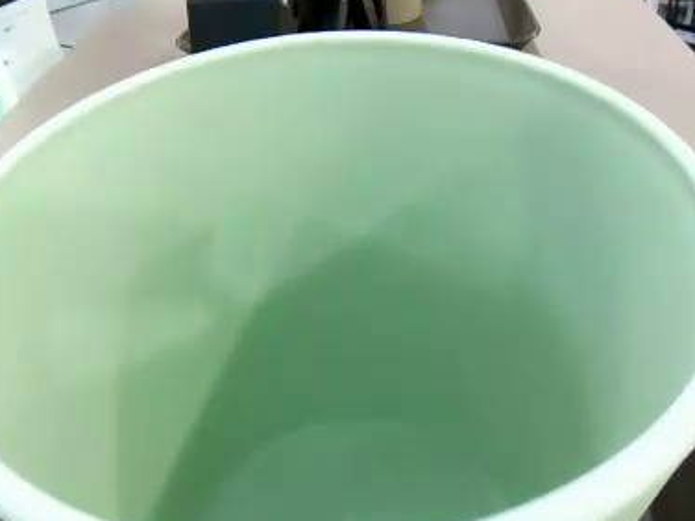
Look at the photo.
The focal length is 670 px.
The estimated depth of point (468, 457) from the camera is 146 mm.
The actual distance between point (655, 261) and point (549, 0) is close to 608 mm.
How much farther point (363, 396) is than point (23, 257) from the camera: 62 mm.
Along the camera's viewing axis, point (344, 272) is 135 mm out.
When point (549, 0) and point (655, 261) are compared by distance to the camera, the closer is point (655, 261).
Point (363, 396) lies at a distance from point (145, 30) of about 588 mm.
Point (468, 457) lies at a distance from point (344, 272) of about 52 mm.
